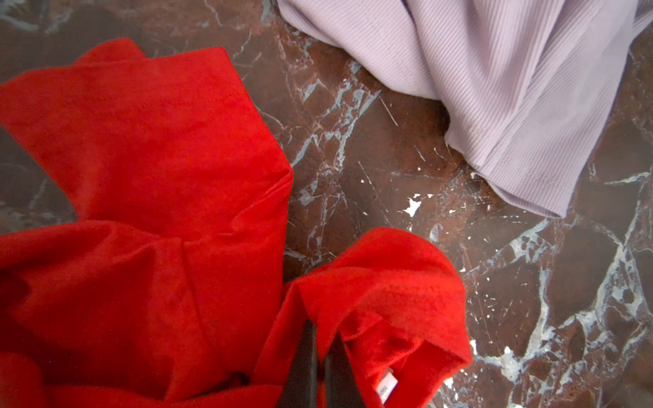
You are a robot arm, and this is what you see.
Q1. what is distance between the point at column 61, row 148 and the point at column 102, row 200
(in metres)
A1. 0.026 m

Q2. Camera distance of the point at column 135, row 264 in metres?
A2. 0.092 m

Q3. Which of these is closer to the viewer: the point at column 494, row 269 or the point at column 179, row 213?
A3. the point at column 179, row 213

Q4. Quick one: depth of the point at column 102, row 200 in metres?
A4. 0.102 m

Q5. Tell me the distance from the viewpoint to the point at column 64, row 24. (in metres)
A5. 0.110 m

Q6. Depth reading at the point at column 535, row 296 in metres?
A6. 0.169 m

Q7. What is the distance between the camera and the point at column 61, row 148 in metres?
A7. 0.099 m

